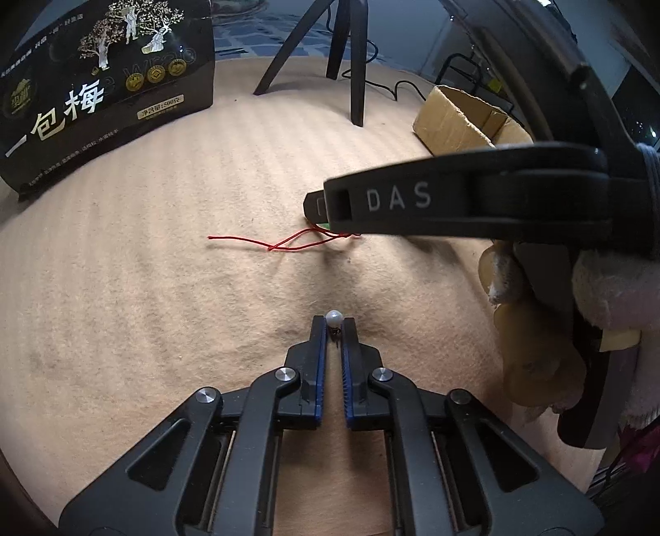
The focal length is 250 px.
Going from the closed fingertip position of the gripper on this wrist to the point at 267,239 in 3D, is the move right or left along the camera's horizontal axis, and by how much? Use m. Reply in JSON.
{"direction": "left", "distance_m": 0.035}

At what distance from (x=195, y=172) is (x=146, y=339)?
115 millimetres

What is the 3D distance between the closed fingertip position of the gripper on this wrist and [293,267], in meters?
0.037

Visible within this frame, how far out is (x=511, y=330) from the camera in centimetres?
8.3

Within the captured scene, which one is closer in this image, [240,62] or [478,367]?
[478,367]

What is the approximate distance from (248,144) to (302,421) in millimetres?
189

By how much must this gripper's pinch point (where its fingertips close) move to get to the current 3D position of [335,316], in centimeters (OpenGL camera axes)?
(0.3, 0.8, 1.2)

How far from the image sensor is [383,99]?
0.289 meters

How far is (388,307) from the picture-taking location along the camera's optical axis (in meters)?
0.136

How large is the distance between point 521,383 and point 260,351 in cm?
12.0

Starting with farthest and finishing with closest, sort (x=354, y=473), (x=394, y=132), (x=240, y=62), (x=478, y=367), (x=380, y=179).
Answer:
(x=240, y=62)
(x=394, y=132)
(x=478, y=367)
(x=354, y=473)
(x=380, y=179)

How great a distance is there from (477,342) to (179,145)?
0.861 ft

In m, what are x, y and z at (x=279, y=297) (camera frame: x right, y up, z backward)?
(-0.026, -0.018, -0.125)

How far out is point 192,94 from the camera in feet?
0.573

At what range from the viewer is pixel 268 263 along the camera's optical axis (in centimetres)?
13.3

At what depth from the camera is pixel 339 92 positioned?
27.4 centimetres

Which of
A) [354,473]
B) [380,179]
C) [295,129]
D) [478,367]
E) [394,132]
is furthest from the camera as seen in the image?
[394,132]

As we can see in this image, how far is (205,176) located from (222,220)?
43mm

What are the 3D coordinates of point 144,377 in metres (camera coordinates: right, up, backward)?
(-0.087, -0.055, -0.087)

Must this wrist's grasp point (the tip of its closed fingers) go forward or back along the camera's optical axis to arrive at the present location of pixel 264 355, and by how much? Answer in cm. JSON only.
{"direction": "back", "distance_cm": 2.1}

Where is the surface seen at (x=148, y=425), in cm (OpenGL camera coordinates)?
(-8.4, -7.6, -7.6)

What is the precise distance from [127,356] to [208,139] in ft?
0.557

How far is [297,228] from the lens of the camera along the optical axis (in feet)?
0.487

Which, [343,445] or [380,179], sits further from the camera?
[343,445]

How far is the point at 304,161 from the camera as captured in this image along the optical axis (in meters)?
0.182

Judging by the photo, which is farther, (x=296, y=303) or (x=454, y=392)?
(x=296, y=303)

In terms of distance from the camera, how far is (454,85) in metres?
1.716
